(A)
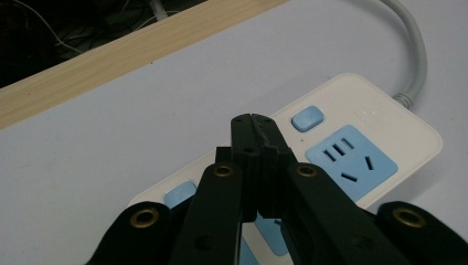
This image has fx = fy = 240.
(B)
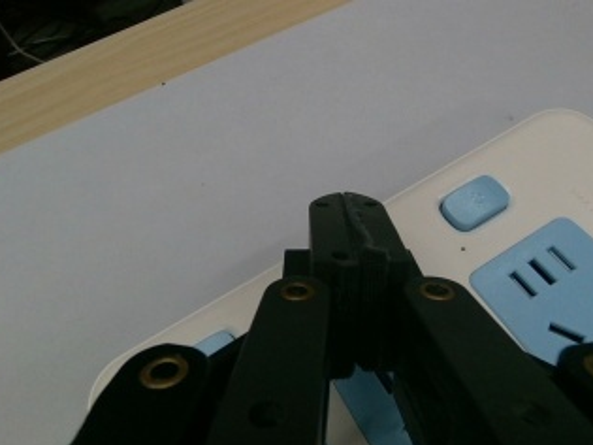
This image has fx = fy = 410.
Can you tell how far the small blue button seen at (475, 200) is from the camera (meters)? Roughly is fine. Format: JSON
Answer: {"estimate_m": 0.11}
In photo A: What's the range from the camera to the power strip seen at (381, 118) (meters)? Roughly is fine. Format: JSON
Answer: {"estimate_m": 0.13}
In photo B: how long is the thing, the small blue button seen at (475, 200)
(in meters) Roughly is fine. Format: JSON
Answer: {"estimate_m": 0.02}
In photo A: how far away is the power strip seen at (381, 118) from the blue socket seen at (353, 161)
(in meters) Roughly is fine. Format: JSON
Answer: {"estimate_m": 0.03}
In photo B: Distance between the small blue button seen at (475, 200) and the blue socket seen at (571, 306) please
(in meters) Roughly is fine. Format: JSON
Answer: {"estimate_m": 0.04}
